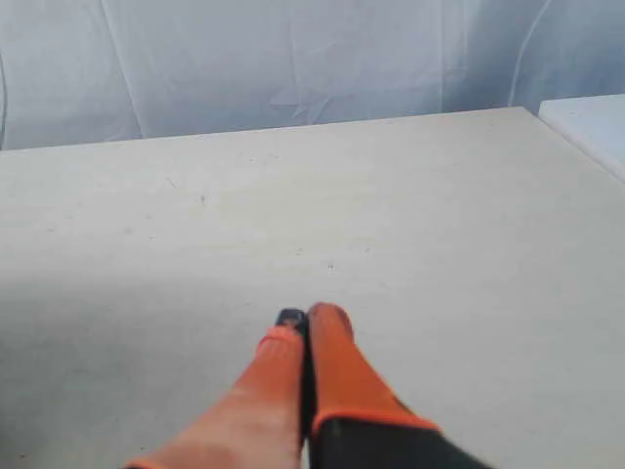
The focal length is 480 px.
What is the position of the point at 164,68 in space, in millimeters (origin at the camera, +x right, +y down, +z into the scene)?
(-201, -200, 665)

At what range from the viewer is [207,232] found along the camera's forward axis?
467mm

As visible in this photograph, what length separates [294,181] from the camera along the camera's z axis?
535 mm

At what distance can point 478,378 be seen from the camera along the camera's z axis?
1.048 ft

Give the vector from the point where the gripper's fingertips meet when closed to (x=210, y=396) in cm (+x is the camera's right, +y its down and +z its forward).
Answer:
(-6.6, 8.8, 19.9)

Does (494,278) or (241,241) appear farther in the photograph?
(241,241)

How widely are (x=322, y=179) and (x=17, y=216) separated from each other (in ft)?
1.062

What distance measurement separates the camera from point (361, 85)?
0.692 meters

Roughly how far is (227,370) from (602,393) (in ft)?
0.800

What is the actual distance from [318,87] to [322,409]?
0.652 meters

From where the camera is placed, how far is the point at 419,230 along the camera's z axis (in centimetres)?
45.2

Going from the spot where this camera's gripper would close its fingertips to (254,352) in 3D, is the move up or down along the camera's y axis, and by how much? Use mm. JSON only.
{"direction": "down", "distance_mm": 67}

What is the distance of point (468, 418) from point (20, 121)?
2.288 feet

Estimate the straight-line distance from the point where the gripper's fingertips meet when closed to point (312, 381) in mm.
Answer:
26

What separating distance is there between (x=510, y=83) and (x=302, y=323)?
2.295 ft

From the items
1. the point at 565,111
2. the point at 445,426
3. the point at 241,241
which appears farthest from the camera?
the point at 565,111

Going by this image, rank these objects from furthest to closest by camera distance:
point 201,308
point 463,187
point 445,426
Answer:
point 463,187, point 201,308, point 445,426

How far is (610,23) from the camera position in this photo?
2.185 feet

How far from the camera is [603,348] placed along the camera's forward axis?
0.334 m

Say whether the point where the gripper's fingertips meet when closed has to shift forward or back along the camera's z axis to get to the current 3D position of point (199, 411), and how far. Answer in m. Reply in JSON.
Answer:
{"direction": "forward", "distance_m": 0.190}

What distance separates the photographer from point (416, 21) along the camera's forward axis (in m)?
0.648

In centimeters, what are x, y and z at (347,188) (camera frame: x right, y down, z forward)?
(3.9, -2.8, 51.8)

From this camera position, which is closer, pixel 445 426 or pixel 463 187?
pixel 445 426

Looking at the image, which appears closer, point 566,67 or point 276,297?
point 276,297

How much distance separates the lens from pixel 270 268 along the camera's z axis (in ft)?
1.377

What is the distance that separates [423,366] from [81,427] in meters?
0.224

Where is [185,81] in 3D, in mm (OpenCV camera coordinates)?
(-176, -185, 676)
